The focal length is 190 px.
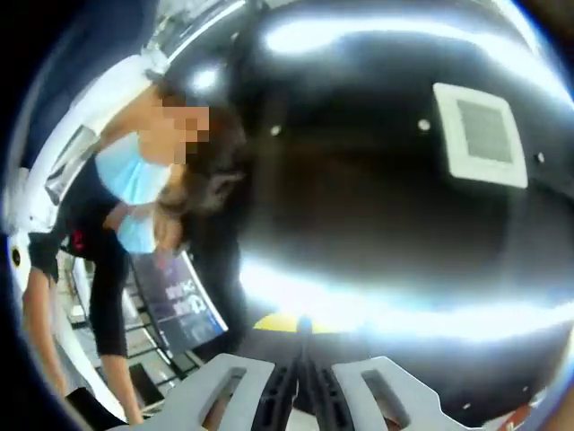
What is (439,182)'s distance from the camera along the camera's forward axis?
1.304m

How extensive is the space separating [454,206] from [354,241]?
39.87 inches

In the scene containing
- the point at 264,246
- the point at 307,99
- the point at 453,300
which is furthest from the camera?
the point at 264,246

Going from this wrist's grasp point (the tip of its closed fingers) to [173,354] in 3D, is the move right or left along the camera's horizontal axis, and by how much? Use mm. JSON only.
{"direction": "left", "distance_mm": 537}

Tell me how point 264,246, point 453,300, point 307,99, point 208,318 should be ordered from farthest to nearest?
point 264,246, point 307,99, point 453,300, point 208,318

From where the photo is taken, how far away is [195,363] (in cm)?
276.9

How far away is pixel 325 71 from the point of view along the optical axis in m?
1.534

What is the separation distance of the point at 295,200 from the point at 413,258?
1290mm

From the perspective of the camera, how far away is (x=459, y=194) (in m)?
1.217

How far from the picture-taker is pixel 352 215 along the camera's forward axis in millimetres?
1719

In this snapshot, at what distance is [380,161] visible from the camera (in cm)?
152.8

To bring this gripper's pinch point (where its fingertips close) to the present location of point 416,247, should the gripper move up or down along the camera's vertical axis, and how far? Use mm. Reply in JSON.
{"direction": "down", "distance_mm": 151}

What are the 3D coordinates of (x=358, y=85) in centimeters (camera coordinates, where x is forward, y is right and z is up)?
(144.9, 57.9, 136.8)

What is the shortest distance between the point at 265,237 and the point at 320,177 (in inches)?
36.72

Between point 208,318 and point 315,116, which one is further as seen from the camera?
point 315,116

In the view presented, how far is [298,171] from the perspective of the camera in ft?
6.216

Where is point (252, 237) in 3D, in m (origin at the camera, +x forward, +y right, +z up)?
(2.273, -0.575, -0.162)

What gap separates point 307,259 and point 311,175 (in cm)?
86.8

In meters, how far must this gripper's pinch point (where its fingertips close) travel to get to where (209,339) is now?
0.857

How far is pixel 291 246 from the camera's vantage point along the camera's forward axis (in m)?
2.048

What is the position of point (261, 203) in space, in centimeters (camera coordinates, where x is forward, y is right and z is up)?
(214.4, -43.7, 23.9)

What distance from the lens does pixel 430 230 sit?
1386 mm

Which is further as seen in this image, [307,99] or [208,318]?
[307,99]

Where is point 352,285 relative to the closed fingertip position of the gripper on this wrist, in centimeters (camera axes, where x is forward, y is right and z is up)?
(164.4, 51.7, -54.8)

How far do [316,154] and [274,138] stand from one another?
1.781ft

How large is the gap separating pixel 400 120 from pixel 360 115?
1.279 ft
